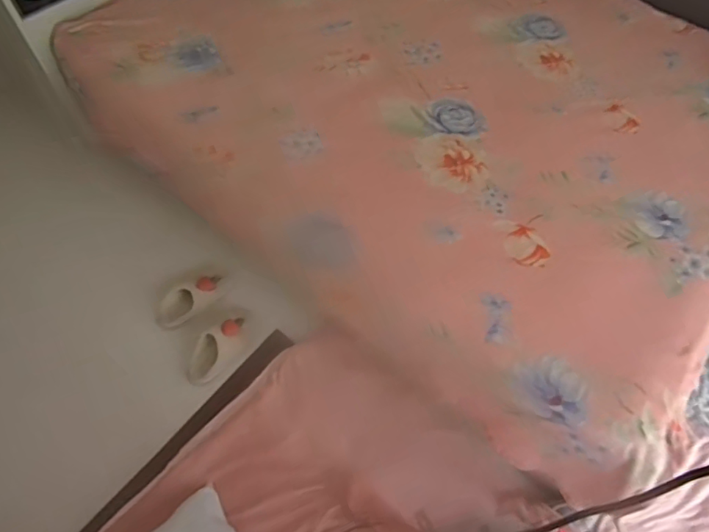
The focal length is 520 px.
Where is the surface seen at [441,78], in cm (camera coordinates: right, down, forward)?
(27.4, -59.4, 157.7)

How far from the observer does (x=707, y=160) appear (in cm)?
140.2

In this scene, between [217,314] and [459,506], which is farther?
[217,314]

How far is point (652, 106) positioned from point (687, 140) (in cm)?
13.8

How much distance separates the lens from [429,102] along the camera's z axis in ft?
4.920

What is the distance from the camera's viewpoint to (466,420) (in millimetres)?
1386

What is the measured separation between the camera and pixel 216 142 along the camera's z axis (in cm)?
142.0

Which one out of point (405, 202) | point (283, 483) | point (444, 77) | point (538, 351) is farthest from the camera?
point (444, 77)

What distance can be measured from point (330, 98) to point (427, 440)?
3.281 feet

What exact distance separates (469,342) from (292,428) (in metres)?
0.546

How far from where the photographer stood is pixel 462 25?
178.8 centimetres

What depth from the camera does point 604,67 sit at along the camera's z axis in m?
1.807

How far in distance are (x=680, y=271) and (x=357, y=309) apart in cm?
81.0

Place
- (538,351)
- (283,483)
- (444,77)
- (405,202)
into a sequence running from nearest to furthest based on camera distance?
(538,351), (405,202), (283,483), (444,77)

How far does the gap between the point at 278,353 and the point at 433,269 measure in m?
0.552

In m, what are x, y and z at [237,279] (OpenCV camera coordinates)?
(-0.367, 0.039, 1.650)

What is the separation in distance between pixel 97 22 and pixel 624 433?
1901mm

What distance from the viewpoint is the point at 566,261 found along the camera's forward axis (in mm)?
1208

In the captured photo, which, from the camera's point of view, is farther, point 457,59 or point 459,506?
point 457,59

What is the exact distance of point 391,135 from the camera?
4.664 ft

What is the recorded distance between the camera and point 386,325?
55.85 inches

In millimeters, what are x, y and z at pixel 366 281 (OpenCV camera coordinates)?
(34, 40, 1405)

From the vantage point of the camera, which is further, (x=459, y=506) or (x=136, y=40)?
(x=136, y=40)
